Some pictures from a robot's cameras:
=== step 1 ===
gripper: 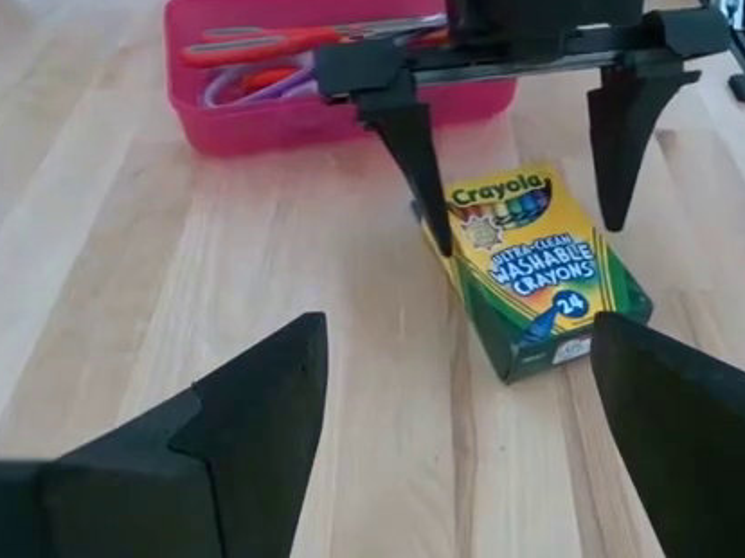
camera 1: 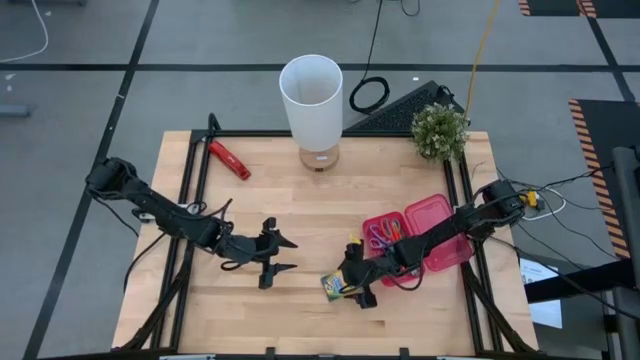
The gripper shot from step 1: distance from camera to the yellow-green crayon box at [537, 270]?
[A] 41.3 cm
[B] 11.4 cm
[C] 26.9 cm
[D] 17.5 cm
C
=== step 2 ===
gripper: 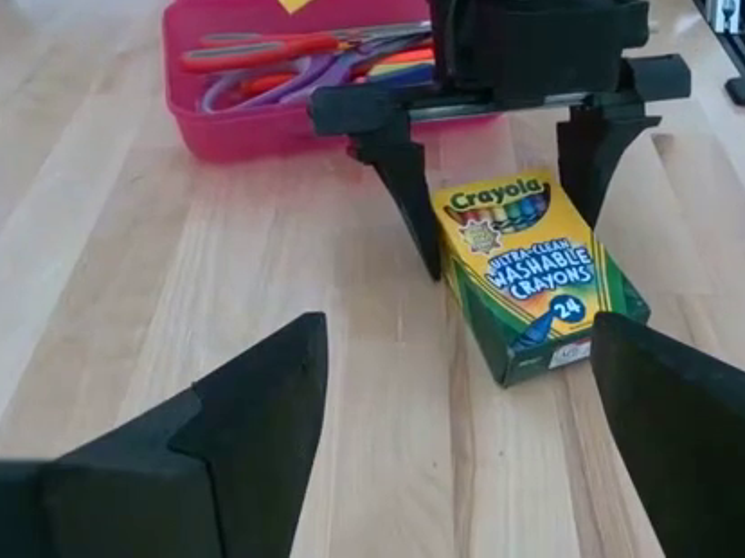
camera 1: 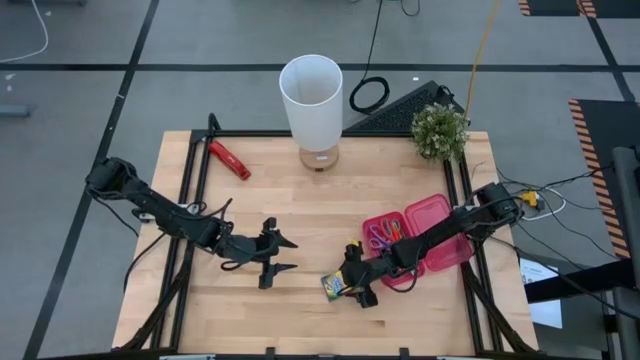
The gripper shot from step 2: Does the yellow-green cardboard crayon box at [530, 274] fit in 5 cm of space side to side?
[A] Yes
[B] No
B
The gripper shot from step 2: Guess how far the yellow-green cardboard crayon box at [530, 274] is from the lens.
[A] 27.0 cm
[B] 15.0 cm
A
